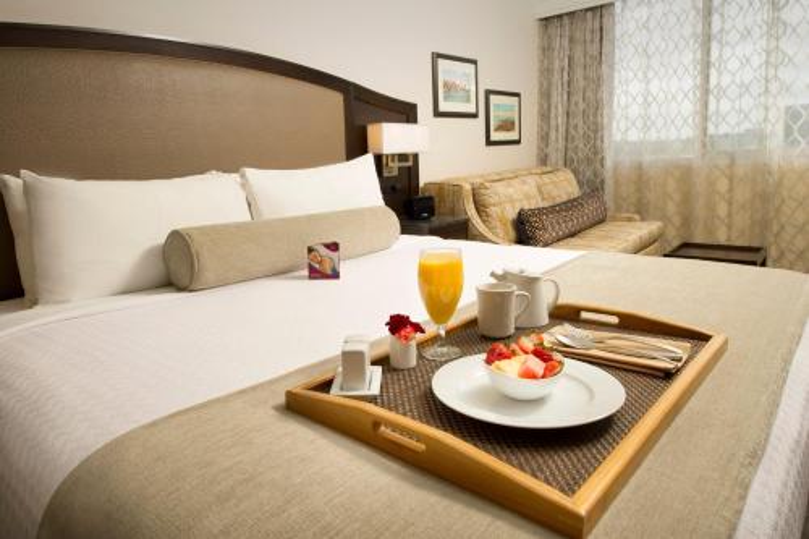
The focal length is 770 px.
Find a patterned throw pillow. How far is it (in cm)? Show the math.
Position in the image: (560, 219)
Edge pixels: (518, 232), (605, 204)
Span in pixels = √((605 − 518)² + (232 − 204)²) = 91 px
Physical span ≈ 43.9 cm
Distance from the camera = focal length × physical span / span in pixels = 770 × 43.9 / 91 = 371.5 cm
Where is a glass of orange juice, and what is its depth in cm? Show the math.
Position in the image: (440, 295)
Edge pixels: (440, 248), (442, 360)
Span in pixels = √((442 − 440)² + (360 − 248)²) = 112 px
Physical span ≈ 20.4 cm
Distance from the camera = focal length × physical span / span in pixels = 770 × 20.4 / 112 = 140.2 cm
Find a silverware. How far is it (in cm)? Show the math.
Position in the image: (610, 348)
Edge pixels: (549, 332), (678, 361)
Span in pixels = √((678 − 549)² + (361 − 332)²) = 132 px
Physical span ≈ 22.6 cm
Distance from the camera = focal length × physical span / span in pixels = 770 × 22.6 / 132 = 131.8 cm
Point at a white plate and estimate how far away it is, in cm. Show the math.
Position in the image: (541, 413)
Edge pixels: (432, 390), (623, 400)
Span in pixels = √((623 − 432)² + (400 − 390)²) = 191 px
Physical span ≈ 28.1 cm
Distance from the camera = focal length × physical span / span in pixels = 770 × 28.1 / 191 = 113.3 cm
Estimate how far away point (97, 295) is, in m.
1.911
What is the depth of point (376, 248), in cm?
239.7
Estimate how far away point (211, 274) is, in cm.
190.6
